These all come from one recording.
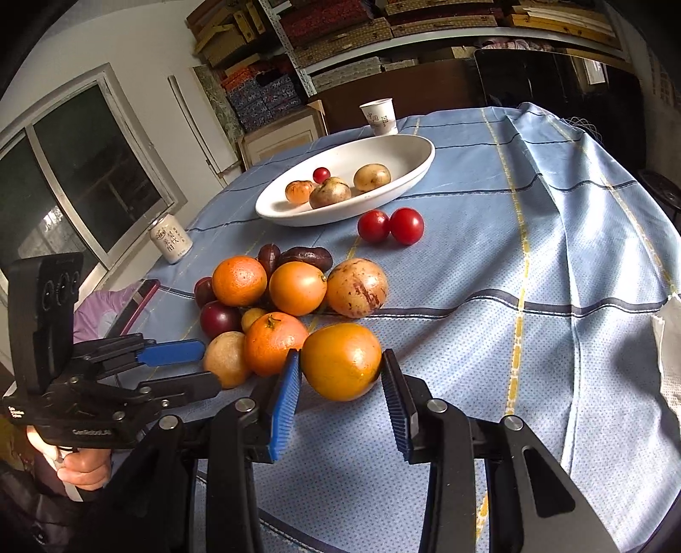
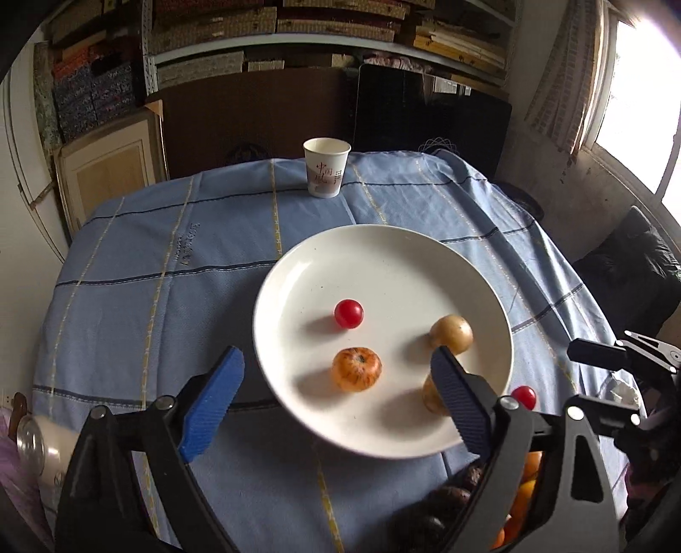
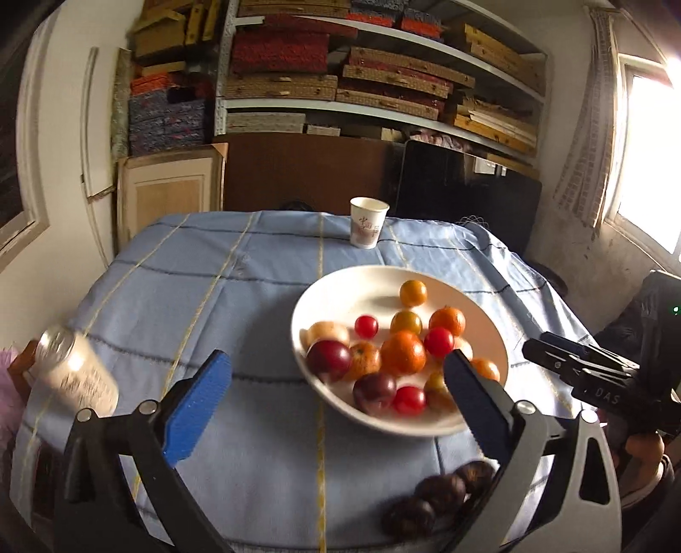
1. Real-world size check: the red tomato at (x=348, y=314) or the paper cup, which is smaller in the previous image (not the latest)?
The red tomato.
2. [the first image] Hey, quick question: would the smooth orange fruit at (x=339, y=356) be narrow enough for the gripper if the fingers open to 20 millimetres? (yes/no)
No.
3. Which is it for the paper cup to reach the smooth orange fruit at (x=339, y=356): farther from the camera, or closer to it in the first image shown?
Closer.
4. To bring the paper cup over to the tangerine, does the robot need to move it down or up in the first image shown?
Down.
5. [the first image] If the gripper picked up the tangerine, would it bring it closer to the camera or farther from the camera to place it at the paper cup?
Farther.
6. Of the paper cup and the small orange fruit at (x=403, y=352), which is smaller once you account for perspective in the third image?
The small orange fruit.
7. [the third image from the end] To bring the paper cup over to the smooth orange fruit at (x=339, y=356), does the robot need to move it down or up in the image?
Down.
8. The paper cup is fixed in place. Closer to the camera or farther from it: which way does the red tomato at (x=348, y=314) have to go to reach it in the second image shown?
Farther.
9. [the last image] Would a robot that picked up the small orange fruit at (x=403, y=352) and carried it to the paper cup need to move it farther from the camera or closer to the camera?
Farther.
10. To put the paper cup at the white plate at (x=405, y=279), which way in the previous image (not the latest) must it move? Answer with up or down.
Down.
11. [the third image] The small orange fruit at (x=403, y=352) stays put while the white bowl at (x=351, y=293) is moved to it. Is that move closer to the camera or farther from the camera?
Closer.
